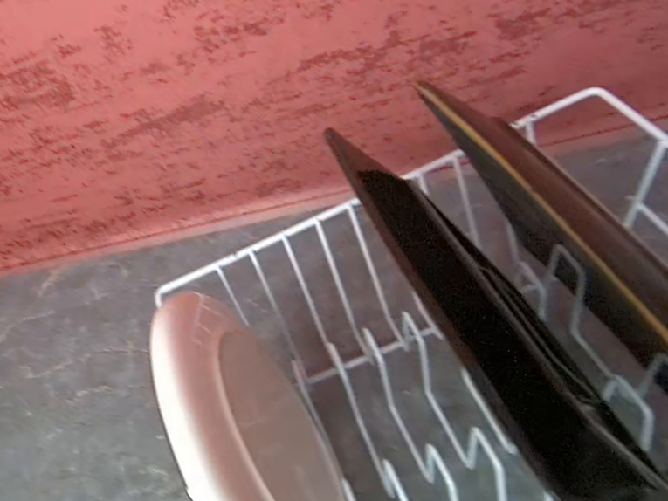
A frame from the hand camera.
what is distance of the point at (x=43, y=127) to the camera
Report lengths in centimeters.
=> 51.8 cm
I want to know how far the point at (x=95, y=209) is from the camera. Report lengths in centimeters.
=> 60.5 cm
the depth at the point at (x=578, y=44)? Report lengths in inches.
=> 21.8 in
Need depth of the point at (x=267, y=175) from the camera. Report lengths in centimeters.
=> 60.4 cm
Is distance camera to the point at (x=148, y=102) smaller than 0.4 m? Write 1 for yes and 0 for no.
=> 0
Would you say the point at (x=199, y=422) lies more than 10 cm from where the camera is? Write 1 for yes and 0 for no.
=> 1
